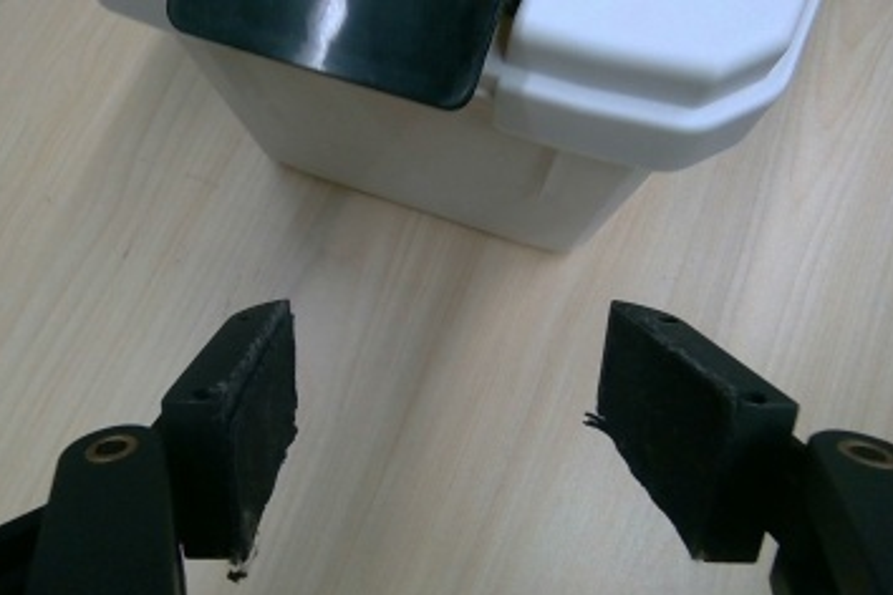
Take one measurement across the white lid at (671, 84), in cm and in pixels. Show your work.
Actual size: about 5.8 cm
Edges: (498, 84), (785, 84)
Apparent size = 785 - 498 = 287 px
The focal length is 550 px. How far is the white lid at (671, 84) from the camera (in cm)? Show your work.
Distance from the camera = focal length * actual size / apparent size = 550 * 5.8 / 287 = 11.1 cm
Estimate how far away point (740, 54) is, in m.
0.102
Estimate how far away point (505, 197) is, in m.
0.193
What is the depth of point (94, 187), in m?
0.272
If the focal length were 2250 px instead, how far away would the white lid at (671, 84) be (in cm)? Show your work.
Distance from the camera = focal length * actual size / apparent size = 2250 * 5.8 / 287 = 45.5 cm
